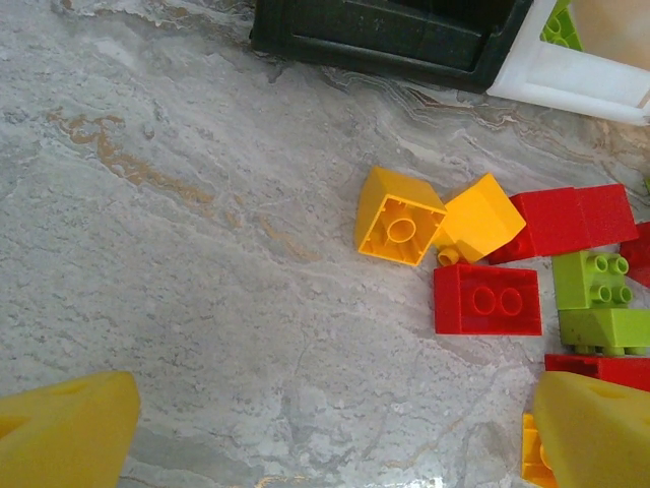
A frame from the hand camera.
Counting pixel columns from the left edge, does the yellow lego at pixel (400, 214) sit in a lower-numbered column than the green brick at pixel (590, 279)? Yes
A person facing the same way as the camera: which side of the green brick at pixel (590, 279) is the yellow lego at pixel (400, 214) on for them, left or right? Left
